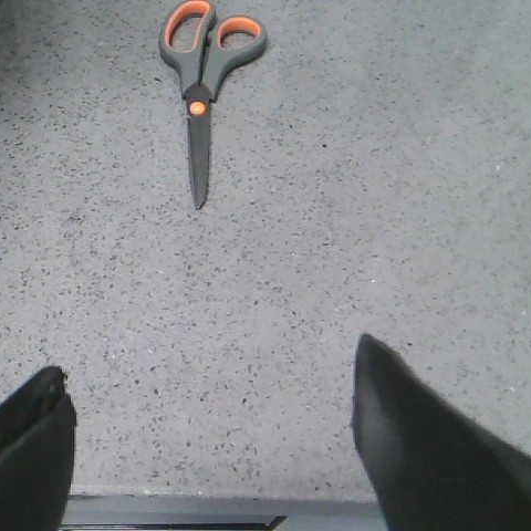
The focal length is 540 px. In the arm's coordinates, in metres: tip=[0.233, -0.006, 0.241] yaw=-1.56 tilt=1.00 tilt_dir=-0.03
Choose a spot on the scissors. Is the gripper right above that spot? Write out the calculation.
Scissors: pixel (202, 66)
Spot straight below the gripper: (202, 527)
Offset right in the image ≈ 0.003 m
Offset up in the image ≈ 0.296 m
Image right, in the arm's axes = (cos(yaw), sin(yaw)) = (cos(-1.56), sin(-1.56)) = (0.011, -1.000)
Image up, in the arm's axes = (-sin(yaw), cos(yaw)) = (1.000, 0.011)
Move = offset right × image right + offset up × image up = 0.003 × (0.011, -1.000) + 0.296 × (1.000, 0.011) = (0.296, 0.000) m
Goal = tip + move = (0.233, -0.006) + (0.296, 0.000) = (0.529, -0.006) m
Distance to move = √(0.296² + 0.000²) = 0.296 m
Lined up (within 0.02 m)? 0.296 ≥ 0.02, so no
